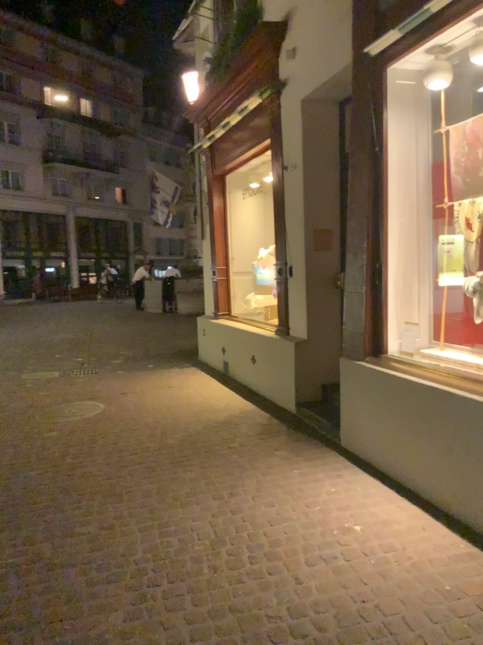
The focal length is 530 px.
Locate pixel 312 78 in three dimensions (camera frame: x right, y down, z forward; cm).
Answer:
(61, -203, 454)

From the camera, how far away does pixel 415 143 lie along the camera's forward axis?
371cm

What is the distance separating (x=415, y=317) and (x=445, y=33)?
1781 millimetres

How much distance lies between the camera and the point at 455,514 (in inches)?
115

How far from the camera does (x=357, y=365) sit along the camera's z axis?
3.85m

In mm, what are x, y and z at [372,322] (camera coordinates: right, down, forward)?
(970, 52, 3910)

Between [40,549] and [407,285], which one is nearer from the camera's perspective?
[40,549]

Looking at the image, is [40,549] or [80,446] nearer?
[40,549]

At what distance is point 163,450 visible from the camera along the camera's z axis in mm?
4262

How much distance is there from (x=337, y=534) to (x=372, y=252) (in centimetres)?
196

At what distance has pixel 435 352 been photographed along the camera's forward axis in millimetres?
3566

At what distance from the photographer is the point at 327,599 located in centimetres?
231

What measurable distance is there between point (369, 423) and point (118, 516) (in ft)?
5.93

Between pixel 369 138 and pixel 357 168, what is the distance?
22 centimetres

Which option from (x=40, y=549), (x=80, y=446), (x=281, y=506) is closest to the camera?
(x=40, y=549)

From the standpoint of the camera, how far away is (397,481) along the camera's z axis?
3.44 metres

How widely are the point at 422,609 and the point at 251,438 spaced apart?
2.36 metres

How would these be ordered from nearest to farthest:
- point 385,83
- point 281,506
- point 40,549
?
point 40,549 → point 281,506 → point 385,83

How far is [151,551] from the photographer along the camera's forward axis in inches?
110

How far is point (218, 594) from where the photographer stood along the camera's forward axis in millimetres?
2402

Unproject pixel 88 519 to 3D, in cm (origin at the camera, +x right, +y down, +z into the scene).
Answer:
(-92, 122, 320)

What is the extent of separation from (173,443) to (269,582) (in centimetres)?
209
